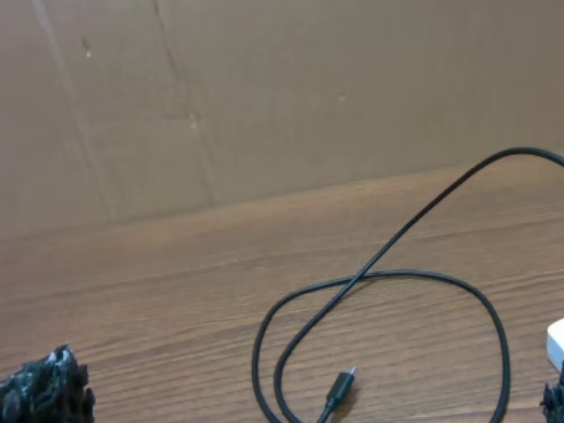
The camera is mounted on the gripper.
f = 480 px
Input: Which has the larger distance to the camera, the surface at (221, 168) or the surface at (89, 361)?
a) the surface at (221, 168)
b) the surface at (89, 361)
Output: a)
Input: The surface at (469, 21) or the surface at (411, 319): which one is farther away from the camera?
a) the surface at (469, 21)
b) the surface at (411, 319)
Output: a)
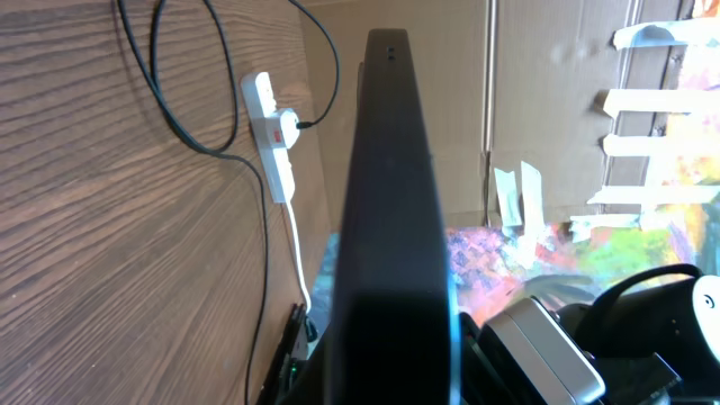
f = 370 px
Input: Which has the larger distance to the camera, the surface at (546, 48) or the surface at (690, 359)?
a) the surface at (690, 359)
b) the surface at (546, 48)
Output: b)
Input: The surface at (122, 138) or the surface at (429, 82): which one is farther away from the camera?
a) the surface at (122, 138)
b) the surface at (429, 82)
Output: b)
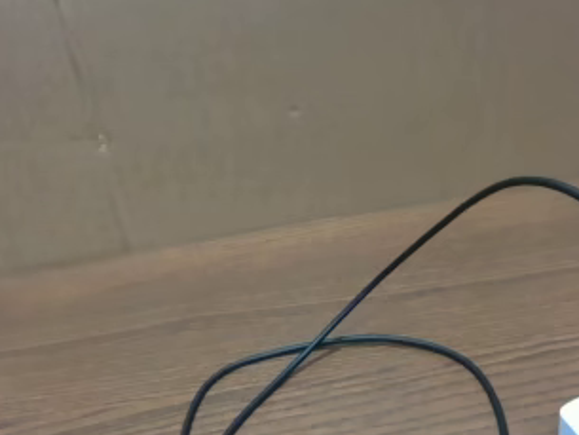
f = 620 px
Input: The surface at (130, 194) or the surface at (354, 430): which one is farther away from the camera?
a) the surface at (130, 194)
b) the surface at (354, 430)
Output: a)
